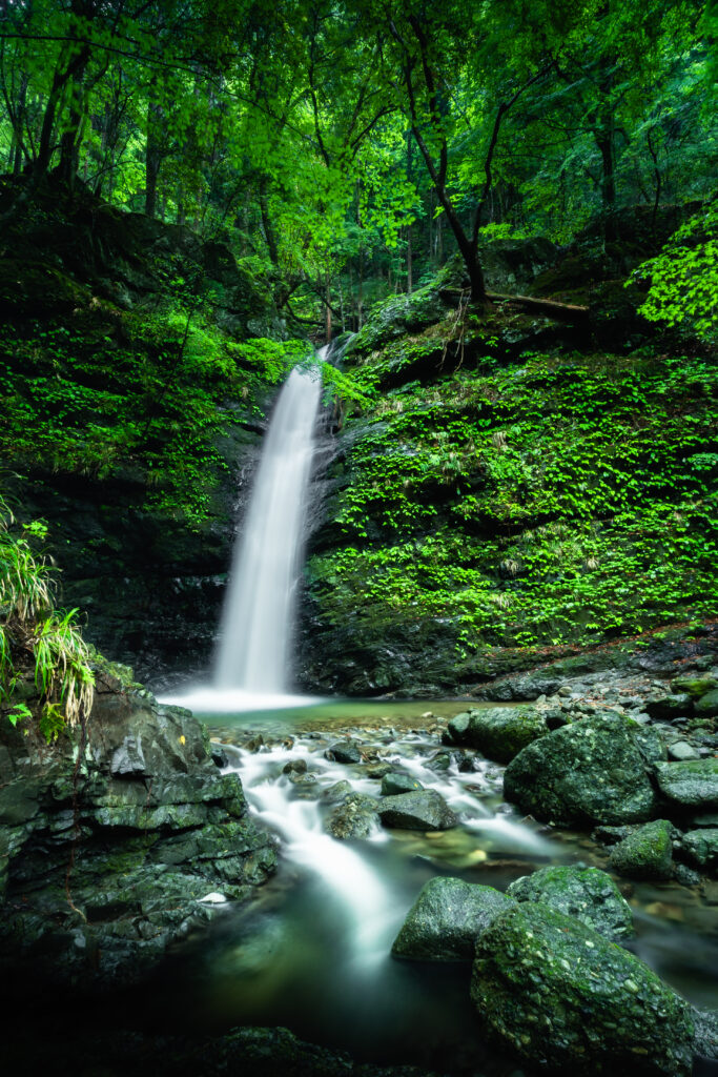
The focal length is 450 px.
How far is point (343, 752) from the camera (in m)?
4.715
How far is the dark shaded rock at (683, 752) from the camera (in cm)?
372.3
